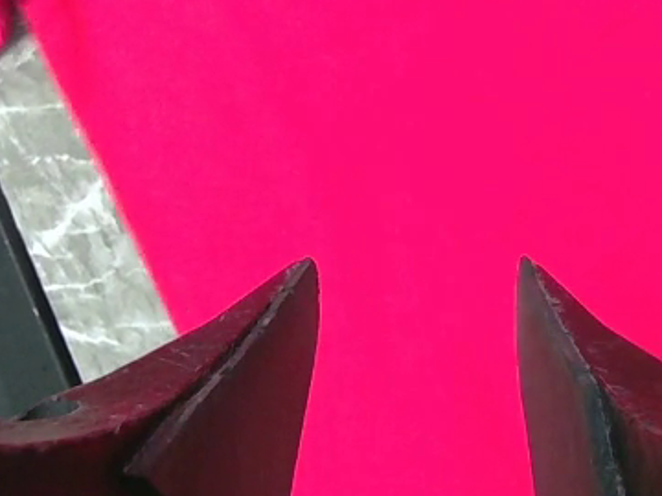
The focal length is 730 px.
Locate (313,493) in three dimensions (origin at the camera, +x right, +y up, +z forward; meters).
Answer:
(-0.006, -0.103, 0.317)

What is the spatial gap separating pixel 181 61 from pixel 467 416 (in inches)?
7.63

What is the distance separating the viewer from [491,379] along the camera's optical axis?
0.282m

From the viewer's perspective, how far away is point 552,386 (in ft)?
0.322

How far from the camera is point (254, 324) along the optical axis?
11.1 cm

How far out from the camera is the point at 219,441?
3.55 inches

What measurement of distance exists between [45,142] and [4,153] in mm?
24

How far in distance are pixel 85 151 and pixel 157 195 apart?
4.4 centimetres

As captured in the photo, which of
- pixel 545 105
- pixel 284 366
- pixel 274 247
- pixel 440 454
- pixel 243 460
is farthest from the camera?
pixel 274 247

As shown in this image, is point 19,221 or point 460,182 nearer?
point 460,182

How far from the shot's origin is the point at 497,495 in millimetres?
285

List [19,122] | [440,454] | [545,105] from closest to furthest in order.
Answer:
[545,105] → [440,454] → [19,122]

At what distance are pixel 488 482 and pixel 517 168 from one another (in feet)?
0.408

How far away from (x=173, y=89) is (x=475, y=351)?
17.3cm

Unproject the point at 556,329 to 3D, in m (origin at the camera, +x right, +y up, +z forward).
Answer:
(0.032, -0.012, 0.102)

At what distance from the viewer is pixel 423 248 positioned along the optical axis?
0.946 feet

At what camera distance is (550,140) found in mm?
264

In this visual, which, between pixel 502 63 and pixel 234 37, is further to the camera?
pixel 234 37

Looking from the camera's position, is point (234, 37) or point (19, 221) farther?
point (19, 221)

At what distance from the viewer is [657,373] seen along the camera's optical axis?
0.280ft

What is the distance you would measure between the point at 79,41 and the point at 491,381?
0.780 ft

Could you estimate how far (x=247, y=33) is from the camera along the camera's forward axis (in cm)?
31.0

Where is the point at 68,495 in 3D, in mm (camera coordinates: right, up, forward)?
(-19, -18, 58)
